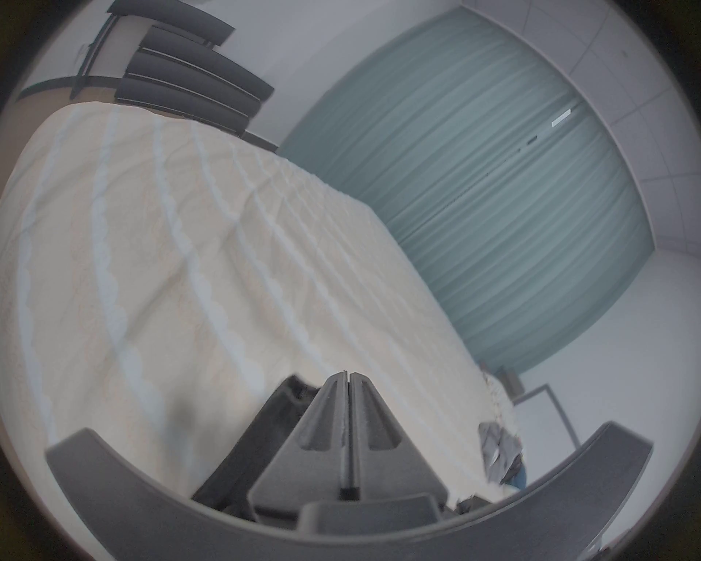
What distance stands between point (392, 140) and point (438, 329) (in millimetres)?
1463

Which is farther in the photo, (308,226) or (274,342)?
(308,226)

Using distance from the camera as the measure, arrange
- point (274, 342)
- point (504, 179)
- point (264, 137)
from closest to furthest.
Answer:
point (274, 342) < point (504, 179) < point (264, 137)

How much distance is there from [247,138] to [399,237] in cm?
184.3

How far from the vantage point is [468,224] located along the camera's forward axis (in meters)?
1.225

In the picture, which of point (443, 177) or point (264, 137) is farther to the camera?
point (264, 137)

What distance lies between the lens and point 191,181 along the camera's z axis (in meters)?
0.188

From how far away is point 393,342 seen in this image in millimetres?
363

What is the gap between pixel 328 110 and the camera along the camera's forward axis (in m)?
1.445

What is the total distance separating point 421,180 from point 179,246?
1545mm

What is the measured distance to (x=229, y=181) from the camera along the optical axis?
253mm

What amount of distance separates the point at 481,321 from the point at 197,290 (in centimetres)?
172.6

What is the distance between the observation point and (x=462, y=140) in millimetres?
1097

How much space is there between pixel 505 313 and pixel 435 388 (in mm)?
1355

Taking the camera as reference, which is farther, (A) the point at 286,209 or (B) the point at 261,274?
(A) the point at 286,209

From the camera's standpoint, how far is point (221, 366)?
124mm

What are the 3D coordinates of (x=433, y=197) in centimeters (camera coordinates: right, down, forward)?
(63.0, -63.0, 128.7)

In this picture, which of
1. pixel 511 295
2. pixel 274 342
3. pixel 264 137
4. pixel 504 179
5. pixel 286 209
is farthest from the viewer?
pixel 264 137

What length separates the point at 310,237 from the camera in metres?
0.352

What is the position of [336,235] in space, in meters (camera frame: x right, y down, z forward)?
(-0.032, -0.112, 0.460)

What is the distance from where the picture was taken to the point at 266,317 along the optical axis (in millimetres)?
183

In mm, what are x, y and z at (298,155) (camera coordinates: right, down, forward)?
(-527, -1300, 1714)

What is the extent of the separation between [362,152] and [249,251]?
163.4cm
